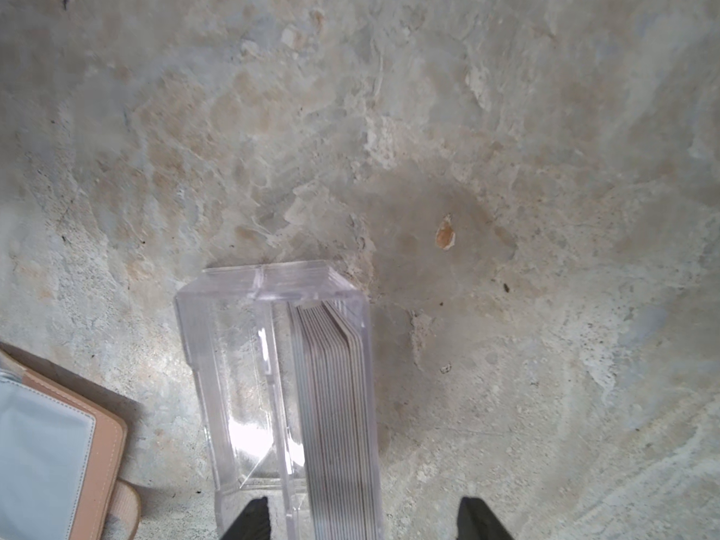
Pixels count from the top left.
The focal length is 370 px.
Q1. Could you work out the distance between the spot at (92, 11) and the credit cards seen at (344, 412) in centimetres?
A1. Roughly 18.6 cm.

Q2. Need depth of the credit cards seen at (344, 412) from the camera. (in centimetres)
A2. Roughly 9.7 cm.

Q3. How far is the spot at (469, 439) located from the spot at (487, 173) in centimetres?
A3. Roughly 11.1 cm.

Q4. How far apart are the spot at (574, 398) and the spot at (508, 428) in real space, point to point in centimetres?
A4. Roughly 3.1 cm.

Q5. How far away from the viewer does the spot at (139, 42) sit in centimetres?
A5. Roughly 16.3 cm.

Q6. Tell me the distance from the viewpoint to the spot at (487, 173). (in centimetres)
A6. Roughly 15.1 cm.

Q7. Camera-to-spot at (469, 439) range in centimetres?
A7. Roughly 16.6 cm.

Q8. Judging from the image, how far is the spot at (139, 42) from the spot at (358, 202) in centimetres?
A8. Roughly 11.1 cm.

